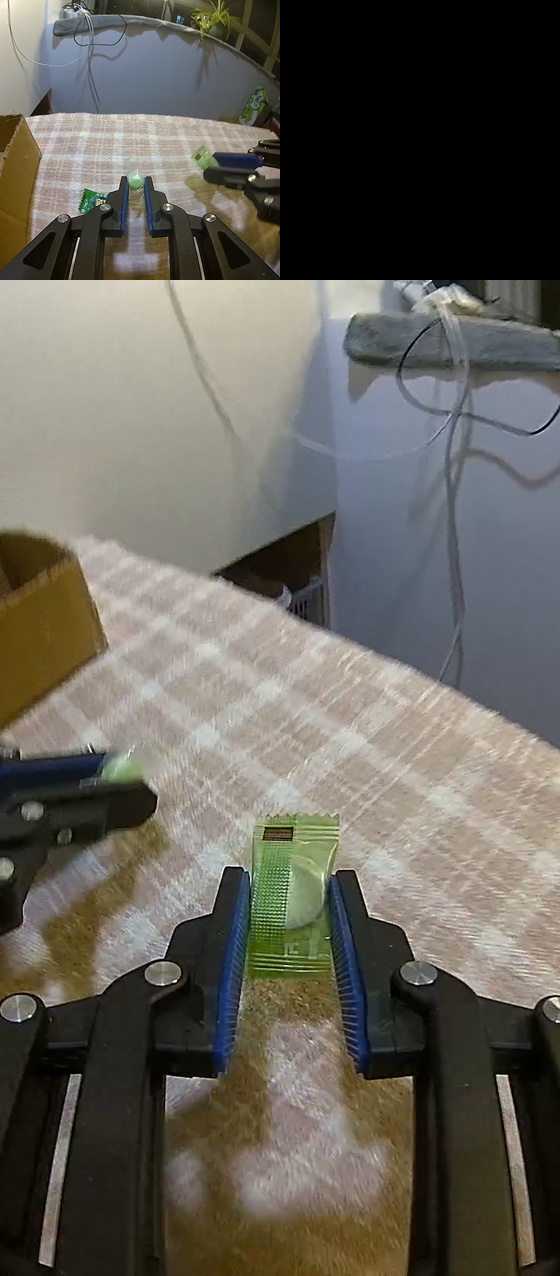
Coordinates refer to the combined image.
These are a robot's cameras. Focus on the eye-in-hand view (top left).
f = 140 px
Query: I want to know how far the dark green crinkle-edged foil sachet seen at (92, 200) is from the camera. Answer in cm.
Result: I'd estimate 12.0 cm.
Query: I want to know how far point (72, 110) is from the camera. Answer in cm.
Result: I'd estimate 63.9 cm.
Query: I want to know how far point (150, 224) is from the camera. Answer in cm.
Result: I'd estimate 7.0 cm.
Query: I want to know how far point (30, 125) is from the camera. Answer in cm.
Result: I'd estimate 17.7 cm.
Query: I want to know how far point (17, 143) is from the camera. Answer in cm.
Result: I'd estimate 9.2 cm.
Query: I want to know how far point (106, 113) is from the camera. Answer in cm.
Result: I'd estimate 67.6 cm.
